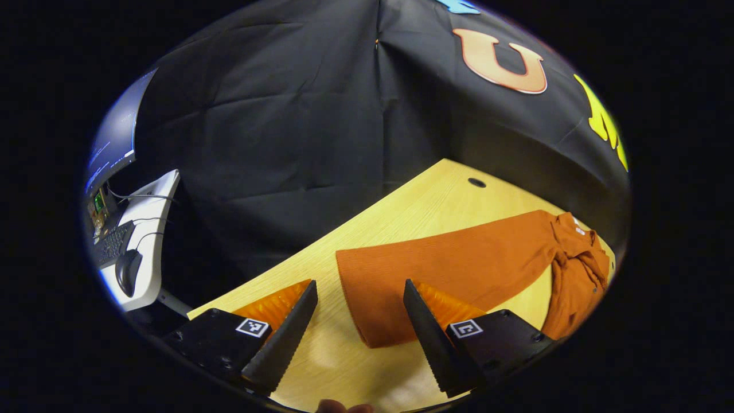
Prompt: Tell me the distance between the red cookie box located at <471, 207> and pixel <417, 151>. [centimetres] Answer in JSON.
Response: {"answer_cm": null}

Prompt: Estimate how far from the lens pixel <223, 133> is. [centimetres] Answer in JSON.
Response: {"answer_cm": 37}

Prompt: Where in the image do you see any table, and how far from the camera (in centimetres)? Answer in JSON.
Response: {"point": [401, 213], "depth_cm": 30}

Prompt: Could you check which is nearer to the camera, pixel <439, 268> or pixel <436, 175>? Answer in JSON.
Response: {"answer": "pixel <439, 268>"}

